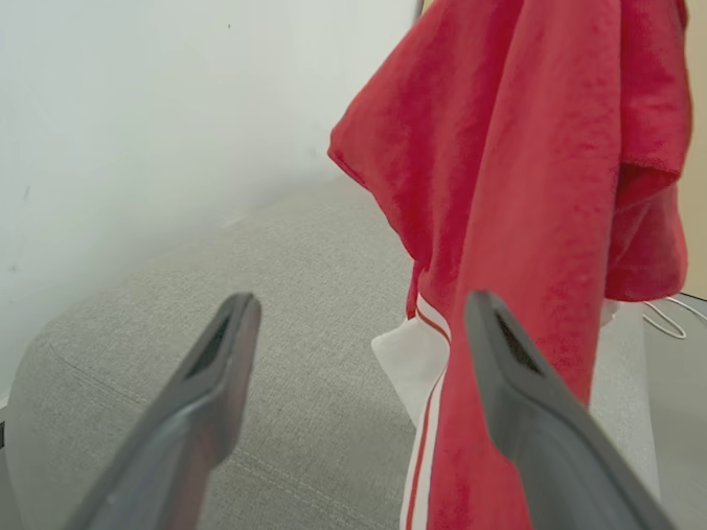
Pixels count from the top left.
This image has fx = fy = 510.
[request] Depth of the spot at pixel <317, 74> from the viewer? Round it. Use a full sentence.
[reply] The spot at pixel <317, 74> appears at a camera distance of 1.17 metres.
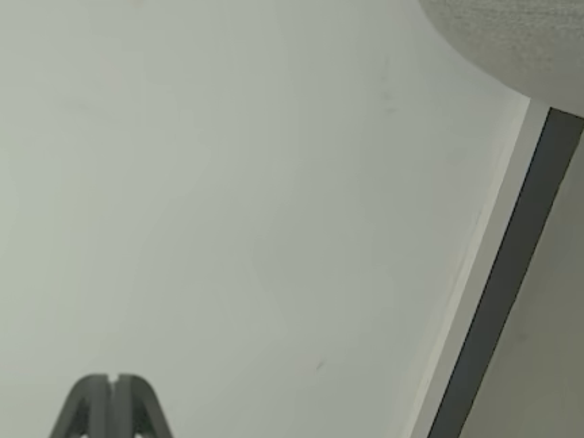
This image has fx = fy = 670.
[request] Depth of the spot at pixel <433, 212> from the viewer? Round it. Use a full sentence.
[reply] The spot at pixel <433, 212> appears at a camera distance of 0.74 metres.
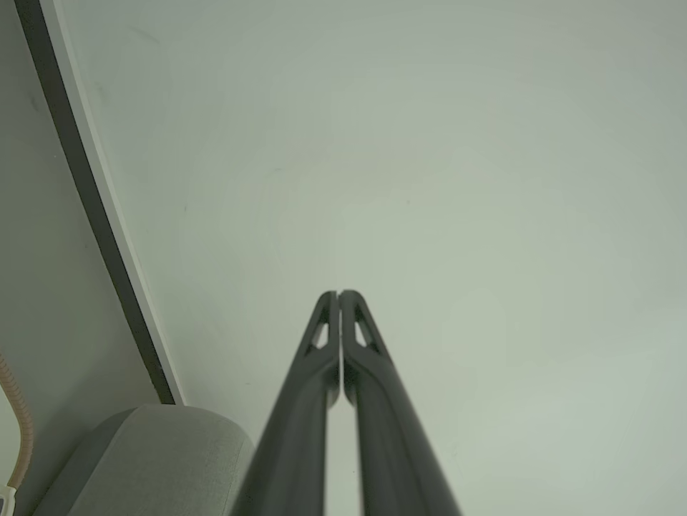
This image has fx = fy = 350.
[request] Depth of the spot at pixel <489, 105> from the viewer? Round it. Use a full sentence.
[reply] The spot at pixel <489, 105> appears at a camera distance of 0.57 metres.
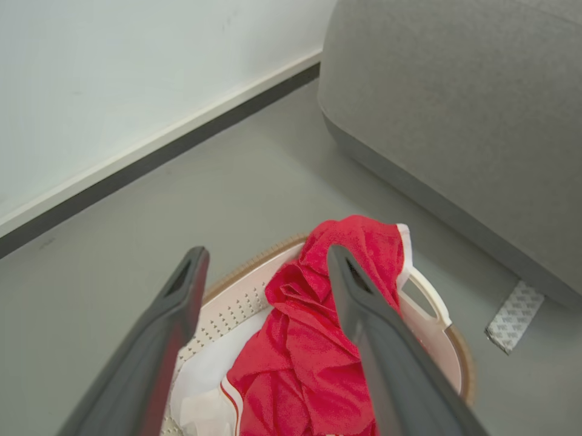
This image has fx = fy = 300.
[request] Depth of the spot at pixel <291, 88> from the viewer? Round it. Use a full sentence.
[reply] The spot at pixel <291, 88> appears at a camera distance of 0.76 metres.
